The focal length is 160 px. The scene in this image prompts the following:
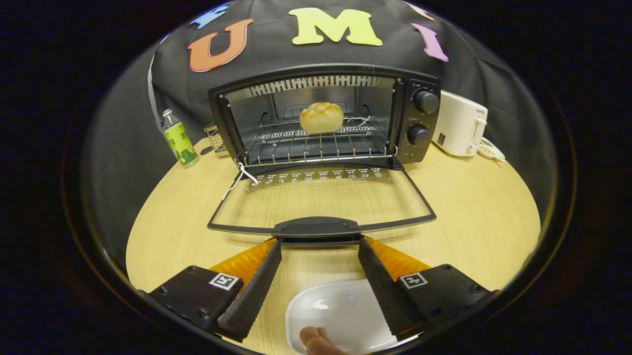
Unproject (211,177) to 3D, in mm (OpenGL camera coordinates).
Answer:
(-241, 16, -302)

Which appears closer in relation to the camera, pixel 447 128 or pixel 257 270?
pixel 257 270

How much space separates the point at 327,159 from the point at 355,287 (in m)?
0.205

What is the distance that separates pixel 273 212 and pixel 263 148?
0.480 ft

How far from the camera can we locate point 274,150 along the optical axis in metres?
0.275

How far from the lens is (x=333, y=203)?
22.2 centimetres

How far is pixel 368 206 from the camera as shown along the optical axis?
21.3 cm

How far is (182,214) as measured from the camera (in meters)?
0.220

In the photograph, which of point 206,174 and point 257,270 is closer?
point 257,270

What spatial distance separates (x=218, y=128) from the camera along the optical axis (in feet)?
0.642

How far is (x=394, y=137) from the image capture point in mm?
219

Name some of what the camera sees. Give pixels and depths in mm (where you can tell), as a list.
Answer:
- white plate (340,315)
- small dish (491,149)
- small wire basket (215,138)
- white appliance (458,124)
- door handle (316,228): 142 mm
- wire rack (316,145)

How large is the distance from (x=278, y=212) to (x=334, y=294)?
14.4 cm

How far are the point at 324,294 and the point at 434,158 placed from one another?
35.2 centimetres

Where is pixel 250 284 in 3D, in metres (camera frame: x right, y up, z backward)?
(-0.041, -0.068, -0.071)

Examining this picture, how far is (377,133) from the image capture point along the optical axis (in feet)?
0.879

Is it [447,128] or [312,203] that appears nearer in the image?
[312,203]

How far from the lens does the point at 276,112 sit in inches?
15.29
